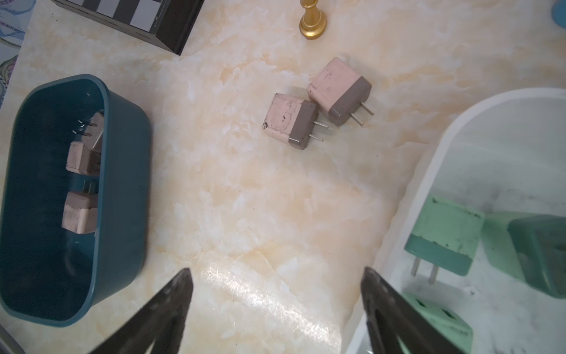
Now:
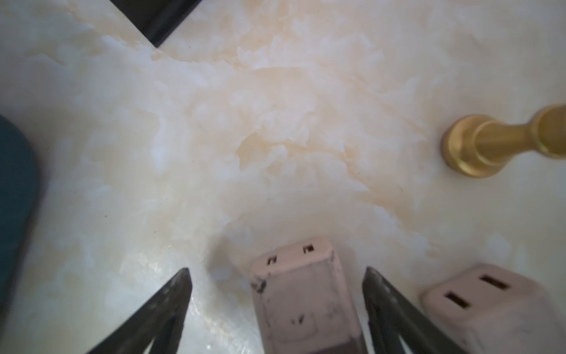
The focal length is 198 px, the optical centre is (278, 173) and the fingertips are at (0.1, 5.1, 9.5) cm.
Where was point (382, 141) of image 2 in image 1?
[277, 43]
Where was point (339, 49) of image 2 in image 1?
[249, 17]
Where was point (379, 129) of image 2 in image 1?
[274, 40]
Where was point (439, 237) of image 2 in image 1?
[313, 71]
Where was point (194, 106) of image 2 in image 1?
[199, 70]
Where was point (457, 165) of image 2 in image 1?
[307, 35]
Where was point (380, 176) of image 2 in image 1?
[280, 58]
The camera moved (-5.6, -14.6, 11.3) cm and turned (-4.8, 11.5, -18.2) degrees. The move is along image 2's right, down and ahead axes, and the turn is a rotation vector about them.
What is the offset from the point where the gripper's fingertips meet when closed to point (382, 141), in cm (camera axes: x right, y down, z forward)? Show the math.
Match in image 1: (277, 43)
Lens distortion: small, but non-square pixels can throw off triangulation
Depth by eye ≈ 10.9 cm
Right of the camera = (x - centre x) * depth / focal length = (382 - 278) * 10.9 / 198 = 5.7 cm
Down from the camera = (y - centre y) * depth / focal length = (141 - 173) * 10.9 / 198 = -1.8 cm
From the fingertips = (right, down, depth) - fingertips = (5.7, -1.8, 10.9) - (0.1, 5.1, 9.5) = (5.6, -6.9, 1.4) cm
Would the fingertips close on that exact spot? no
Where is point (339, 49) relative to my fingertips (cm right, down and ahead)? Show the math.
Match in image 1: (249, 17)
Lens distortion: small, but non-square pixels can throw off triangulation
Depth by eye ≈ 11.4 cm
Right of the camera ≈ 3.5 cm
Down from the camera ≈ -6.6 cm
From the fingertips = (right, down, depth) - fingertips = (3.5, -6.6, 11.4) - (0.1, 5.1, 9.5) = (3.4, -11.7, 1.9) cm
Would the fingertips close on that exact spot? no
